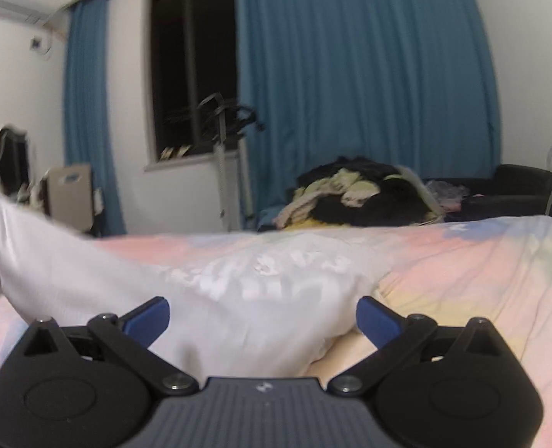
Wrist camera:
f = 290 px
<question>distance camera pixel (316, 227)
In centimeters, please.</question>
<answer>127.3 cm</answer>
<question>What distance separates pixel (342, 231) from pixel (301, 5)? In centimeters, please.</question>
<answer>148.0 cm</answer>
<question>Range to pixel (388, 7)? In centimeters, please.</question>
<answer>128.3 cm</answer>
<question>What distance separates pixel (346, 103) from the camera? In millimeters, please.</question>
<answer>1512 mm</answer>
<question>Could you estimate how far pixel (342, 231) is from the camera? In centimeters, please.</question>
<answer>69.8 cm</answer>
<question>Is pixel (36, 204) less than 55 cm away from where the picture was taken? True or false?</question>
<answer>False</answer>
